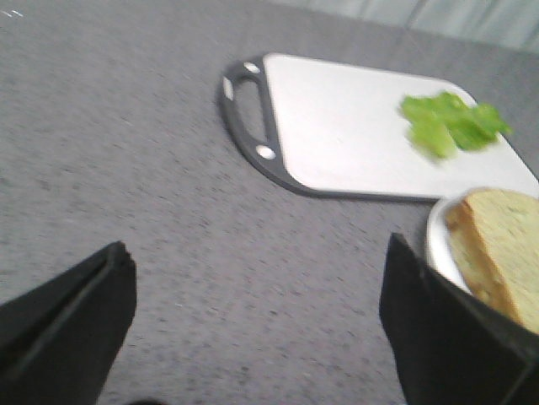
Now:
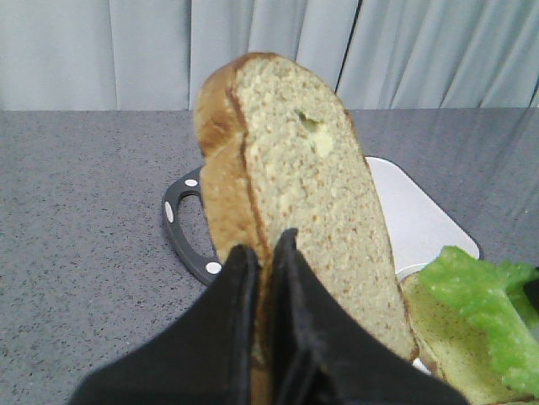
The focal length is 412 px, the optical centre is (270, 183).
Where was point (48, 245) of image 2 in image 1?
[100, 97]
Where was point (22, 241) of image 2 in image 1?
[74, 87]
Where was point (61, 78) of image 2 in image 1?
out of view
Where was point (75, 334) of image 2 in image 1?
[119, 184]
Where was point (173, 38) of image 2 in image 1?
out of view
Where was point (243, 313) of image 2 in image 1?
on the gripper
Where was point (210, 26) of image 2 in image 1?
out of view
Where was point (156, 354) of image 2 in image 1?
on the gripper
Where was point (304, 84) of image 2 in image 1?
moved
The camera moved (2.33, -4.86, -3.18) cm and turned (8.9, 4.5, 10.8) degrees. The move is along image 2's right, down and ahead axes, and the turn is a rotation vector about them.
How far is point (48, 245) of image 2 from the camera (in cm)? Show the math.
Match in image 1: (100, 97)
Lens distortion: small
Corrected for the turn = (100, 97) rotated by (-8.9, -4.5, -10.8) degrees = (56, 197)
Parallax in y = 197 − 245 = -48 px
Pixels from centre = 197 − 183 = 14 px
Depth = (focal length × move down − pixels from centre × move ahead) / parallax = (412 × (-4.86) − 14 × (-3.18)) / (-48) = (-2002.32 − (-44.52)) / (-48) = -1957.8 / (-48) = 40.8 cm
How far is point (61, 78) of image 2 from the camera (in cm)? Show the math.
Match in image 1: out of view, so can't triangulate
Depth ≈ 62.8 cm
